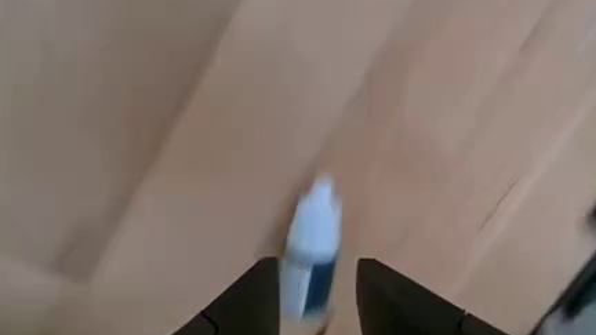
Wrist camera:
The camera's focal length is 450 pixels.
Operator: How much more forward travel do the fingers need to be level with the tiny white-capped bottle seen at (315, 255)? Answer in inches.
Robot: 2.2 inches
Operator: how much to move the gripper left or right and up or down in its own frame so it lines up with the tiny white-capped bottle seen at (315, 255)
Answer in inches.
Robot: 0.1 inches right, then 0.8 inches down
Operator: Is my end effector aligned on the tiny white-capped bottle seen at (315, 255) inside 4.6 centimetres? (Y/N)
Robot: Y
